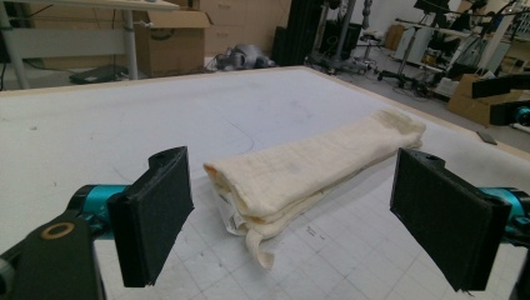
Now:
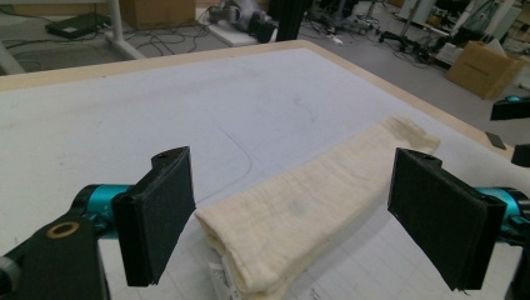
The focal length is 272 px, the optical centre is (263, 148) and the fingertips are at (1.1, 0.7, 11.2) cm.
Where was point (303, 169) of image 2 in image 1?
[299, 142]
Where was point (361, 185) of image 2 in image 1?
[351, 152]
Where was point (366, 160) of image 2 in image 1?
[357, 139]
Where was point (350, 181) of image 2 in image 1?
[341, 151]
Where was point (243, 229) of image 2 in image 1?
[245, 177]
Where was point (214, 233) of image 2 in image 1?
[220, 178]
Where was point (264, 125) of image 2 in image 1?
[265, 119]
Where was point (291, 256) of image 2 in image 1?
[287, 195]
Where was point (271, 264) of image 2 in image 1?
[270, 202]
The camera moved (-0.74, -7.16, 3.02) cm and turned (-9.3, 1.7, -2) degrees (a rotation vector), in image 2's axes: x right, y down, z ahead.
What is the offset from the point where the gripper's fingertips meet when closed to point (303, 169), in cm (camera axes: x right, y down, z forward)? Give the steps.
In image 1: (299, 142)
Lens distortion: small
Corrected for the turn = (299, 142) rotated by (9.3, -1.7, 2) degrees = (292, 99)
Disparity in y = 99 − 169 = -70 px
Pixels from centre = 99 − 148 = -49 px
Depth = (focal length × move down − pixels from centre × move ahead) / disparity = (272 × (-7.16) − (-49) × 3.02) / (-70) = (-1947.52 − (-147.98)) / (-70) = -1799.54 / (-70) = 25.7 cm
Right of the camera = (x − centre x) × depth / focal length = (303 − 263) × 25.7 / 272 = 3.8 cm
Down from the camera = (y − centre y) × depth / focal length = (169 − 148) × 25.7 / 272 = 2.0 cm
From the fingertips = (right, down, depth) − fingertips = (3.8, 2.0, 25.7) − (1.1, 0.7, 11.2) = (2.7, 1.3, 14.5) cm
Would closing now pinch that exact spot? no
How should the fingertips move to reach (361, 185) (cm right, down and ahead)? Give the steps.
In image 1: (351, 152)
Lens distortion: small
Corrected for the turn = (351, 152) rotated by (9.3, -1.7, 2) degrees = (344, 111)
Disparity in y = 111 − 185 = -74 px
Pixels from centre = 111 − 148 = -37 px
Depth = (focal length × move down − pixels from centre × move ahead) / disparity = (272 × (-7.16) − (-37) × 3.02) / (-74) = (-1947.52 − (-111.74)) / (-74) = -1835.78 / (-74) = 24.8 cm
Right of the camera = (x − centre x) × depth / focal length = (361 − 263) × 24.8 / 272 = 8.9 cm
Down from the camera = (y − centre y) × depth / focal length = (185 − 148) × 24.8 / 272 = 3.4 cm
From the fingertips = (right, down, depth) − fingertips = (8.9, 3.4, 24.8) − (1.1, 0.7, 11.2) = (7.8, 2.7, 13.6) cm
Would closing now pinch that exact spot? no
